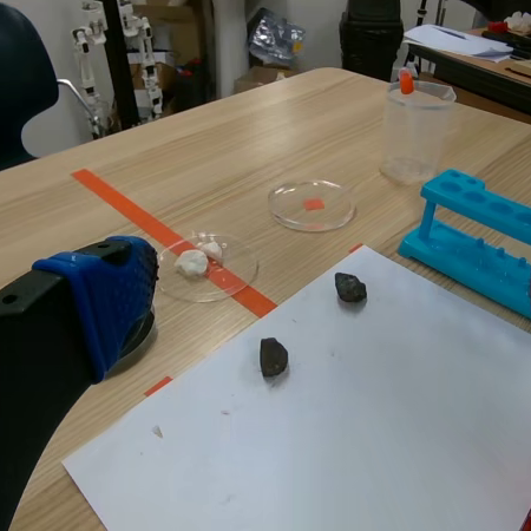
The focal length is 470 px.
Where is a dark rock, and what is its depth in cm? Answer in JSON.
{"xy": [275, 356], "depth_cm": 31.4}
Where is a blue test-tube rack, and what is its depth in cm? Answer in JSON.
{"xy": [482, 266], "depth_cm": 39.9}
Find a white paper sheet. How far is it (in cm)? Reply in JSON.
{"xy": [419, 413], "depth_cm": 30.0}
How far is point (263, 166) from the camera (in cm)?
55.8
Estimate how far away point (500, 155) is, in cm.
60.2
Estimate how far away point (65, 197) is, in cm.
49.3
